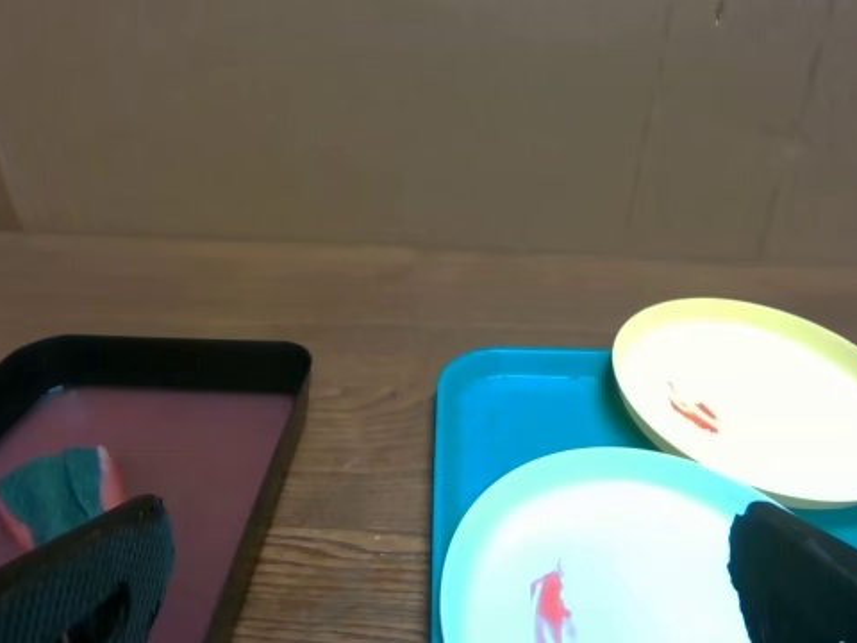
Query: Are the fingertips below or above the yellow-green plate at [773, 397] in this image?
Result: Below
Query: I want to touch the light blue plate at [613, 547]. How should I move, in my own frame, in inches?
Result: Right: 3.2 in; down: 6.2 in; forward: 5.6 in
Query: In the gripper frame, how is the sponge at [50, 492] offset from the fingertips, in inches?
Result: Left: 7.6 in; down: 4.8 in; forward: 5.5 in
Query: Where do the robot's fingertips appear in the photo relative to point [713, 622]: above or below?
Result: Above
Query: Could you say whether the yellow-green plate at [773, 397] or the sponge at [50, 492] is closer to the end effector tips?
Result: The sponge
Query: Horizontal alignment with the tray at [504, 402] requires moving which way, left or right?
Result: Right
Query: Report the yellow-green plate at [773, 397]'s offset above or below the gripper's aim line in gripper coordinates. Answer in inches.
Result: Down: 5.7 in
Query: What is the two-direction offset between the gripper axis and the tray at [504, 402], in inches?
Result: Right: 1.3 in; down: 5.8 in
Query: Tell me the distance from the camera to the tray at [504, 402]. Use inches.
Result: 15.5 in
